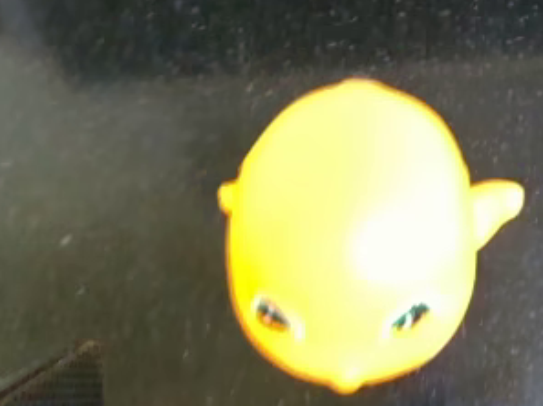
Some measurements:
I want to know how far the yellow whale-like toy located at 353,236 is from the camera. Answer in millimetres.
In camera coordinates, the yellow whale-like toy located at 353,236 has a depth of 120 mm.
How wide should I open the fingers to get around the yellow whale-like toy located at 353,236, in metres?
The yellow whale-like toy located at 353,236 is roughly 0.061 m across.
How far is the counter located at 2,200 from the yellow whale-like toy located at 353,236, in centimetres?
From the counter located at 2,200 to the yellow whale-like toy located at 353,236 it is 23.3 cm.
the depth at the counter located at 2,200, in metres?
The range from the camera to the counter located at 2,200 is 0.281 m.
